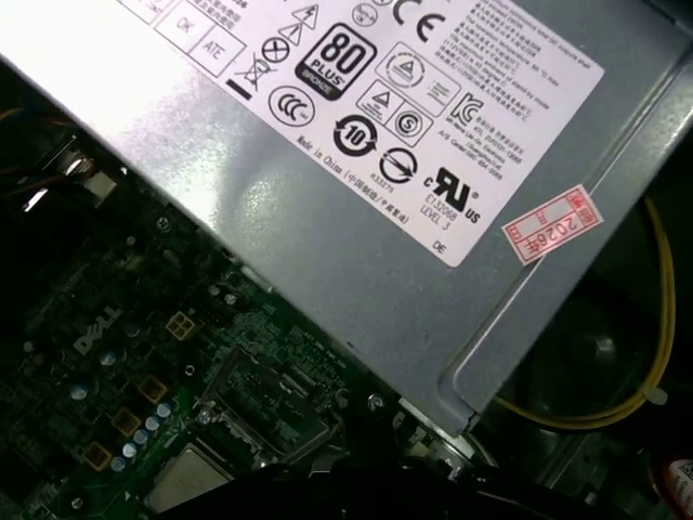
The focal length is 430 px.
Of point [639, 280] and point [416, 254], which sits deeper in the scene? point [639, 280]
How far does the camera sit from point [113, 314] in metres? 0.202m
camera to point [106, 113] distance pls
Report lengths in metres. 0.067m
Point [453, 203] or point [113, 308], which one's closer? point [453, 203]
depth from camera for point [237, 134]
Report lengths in metres. 0.067m
How far from point [416, 254] is point [639, 280] in metres? 0.204m
